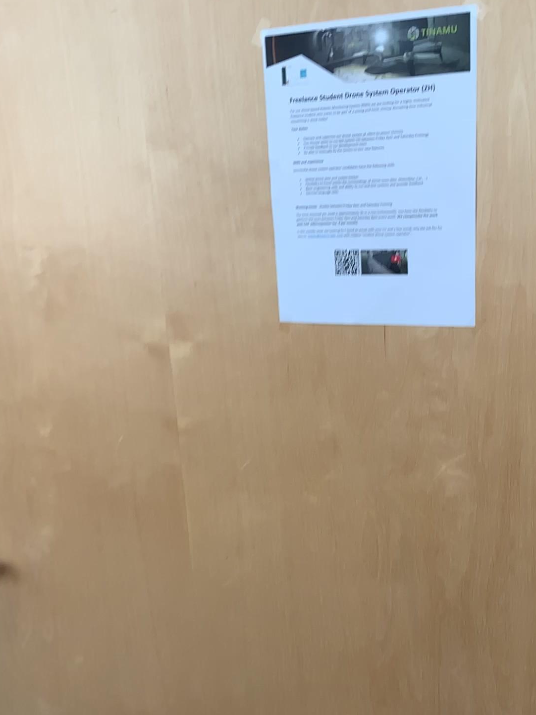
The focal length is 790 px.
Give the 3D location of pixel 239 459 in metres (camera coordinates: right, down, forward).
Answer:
(-0.03, 0.12, 0.93)

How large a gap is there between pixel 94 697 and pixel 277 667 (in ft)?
1.04

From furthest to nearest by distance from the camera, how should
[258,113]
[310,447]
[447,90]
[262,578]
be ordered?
[262,578] → [310,447] → [258,113] → [447,90]

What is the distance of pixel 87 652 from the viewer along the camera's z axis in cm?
112

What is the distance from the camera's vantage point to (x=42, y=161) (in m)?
0.92

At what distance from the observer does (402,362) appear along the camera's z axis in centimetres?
82

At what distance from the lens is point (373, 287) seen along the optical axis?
2.66 feet

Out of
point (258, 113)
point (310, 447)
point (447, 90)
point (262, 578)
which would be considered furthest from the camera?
point (262, 578)

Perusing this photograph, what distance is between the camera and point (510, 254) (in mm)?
754

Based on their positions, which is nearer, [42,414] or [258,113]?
[258,113]

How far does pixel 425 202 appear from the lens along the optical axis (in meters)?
0.77

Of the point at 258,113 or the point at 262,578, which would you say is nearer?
the point at 258,113

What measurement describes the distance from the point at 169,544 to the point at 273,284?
1.23 ft

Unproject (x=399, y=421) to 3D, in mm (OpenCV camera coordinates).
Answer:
(140, 69, 844)

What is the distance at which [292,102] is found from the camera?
788 millimetres

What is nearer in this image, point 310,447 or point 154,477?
point 310,447

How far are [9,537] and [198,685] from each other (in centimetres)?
33

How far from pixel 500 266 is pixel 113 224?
1.42 ft

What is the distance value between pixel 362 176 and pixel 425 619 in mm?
497

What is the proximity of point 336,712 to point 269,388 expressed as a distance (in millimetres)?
417

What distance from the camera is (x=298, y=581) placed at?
95 cm

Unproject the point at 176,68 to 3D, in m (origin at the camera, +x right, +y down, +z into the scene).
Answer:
(-0.10, -0.30, 0.83)

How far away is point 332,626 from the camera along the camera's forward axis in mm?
951
